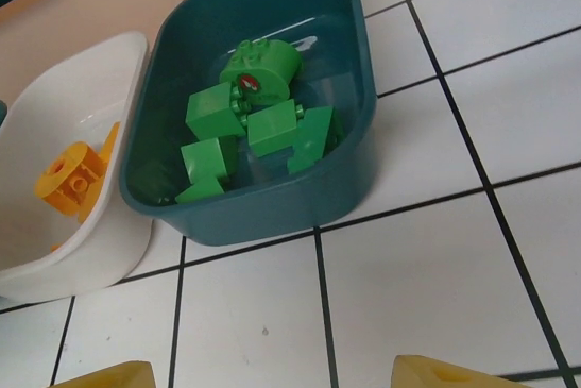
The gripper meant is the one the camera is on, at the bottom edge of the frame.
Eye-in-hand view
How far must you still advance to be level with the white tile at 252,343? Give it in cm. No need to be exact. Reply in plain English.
The forward distance from the fingertips along the gripper's axis to the white tile at 252,343 is 12 cm.
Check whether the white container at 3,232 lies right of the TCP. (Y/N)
N
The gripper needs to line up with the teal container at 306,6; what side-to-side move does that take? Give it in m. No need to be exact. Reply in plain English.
Taken left-right from the claw, the teal container at 306,6 is located 0.03 m right.
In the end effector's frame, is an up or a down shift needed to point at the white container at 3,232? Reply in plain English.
In the gripper's own frame, the vertical direction toward the white container at 3,232 is down.
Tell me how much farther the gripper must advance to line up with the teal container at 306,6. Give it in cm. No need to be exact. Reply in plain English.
The forward distance from the fingertips along the gripper's axis to the teal container at 306,6 is 34 cm.
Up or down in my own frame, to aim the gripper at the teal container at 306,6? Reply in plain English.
To aim directly at the teal container at 306,6, the end effector must shift, in its own frame, up.
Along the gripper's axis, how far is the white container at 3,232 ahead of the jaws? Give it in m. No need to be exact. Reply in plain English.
To be level with the white container at 3,232, the gripper must still advance 0.25 m.
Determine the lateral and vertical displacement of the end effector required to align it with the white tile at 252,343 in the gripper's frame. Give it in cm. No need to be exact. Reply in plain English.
To center the white tile at 252,343 on the tool axis, the gripper moves 1 cm left and 10 cm down.
